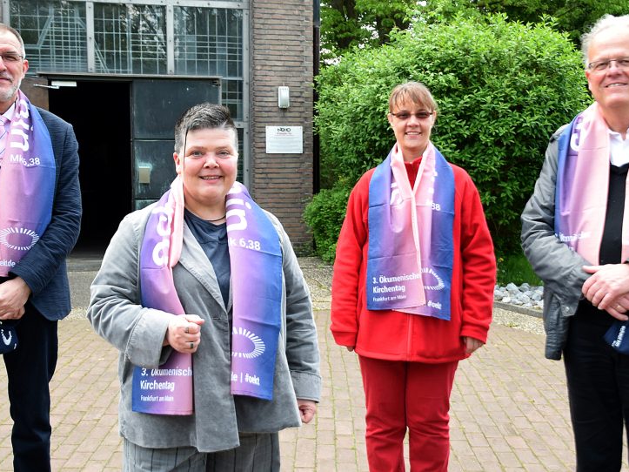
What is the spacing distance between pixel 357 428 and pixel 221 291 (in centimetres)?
266

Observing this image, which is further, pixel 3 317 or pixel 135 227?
pixel 3 317

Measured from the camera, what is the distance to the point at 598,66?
9.30 ft

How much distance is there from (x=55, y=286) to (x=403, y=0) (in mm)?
15478

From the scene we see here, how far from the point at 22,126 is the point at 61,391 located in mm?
2903

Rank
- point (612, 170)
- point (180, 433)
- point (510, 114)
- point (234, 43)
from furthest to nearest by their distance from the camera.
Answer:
point (234, 43) > point (510, 114) > point (612, 170) > point (180, 433)

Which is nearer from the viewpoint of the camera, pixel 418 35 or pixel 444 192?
pixel 444 192

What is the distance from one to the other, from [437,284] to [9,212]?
2.00 meters

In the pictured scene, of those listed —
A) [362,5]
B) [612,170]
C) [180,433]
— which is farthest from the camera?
[362,5]

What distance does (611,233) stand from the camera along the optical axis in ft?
9.31

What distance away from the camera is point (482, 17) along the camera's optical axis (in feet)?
41.7

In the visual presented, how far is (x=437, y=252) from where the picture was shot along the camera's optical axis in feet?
10.8

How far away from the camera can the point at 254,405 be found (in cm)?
245

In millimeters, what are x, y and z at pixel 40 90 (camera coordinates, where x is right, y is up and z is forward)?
(-4271, 2271, 10791)

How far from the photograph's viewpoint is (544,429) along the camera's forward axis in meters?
4.74

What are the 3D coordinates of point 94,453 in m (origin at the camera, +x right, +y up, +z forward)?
(-1.36, -1.34, 4.29)

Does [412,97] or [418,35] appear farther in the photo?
[418,35]

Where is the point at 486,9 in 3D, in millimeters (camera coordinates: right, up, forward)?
(4101, 5396, 16639)

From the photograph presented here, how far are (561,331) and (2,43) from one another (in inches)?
110

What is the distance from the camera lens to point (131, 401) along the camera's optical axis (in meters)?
2.39

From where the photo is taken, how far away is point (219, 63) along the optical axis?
12.0 meters

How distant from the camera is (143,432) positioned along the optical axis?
2.35 meters

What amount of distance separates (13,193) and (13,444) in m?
1.20
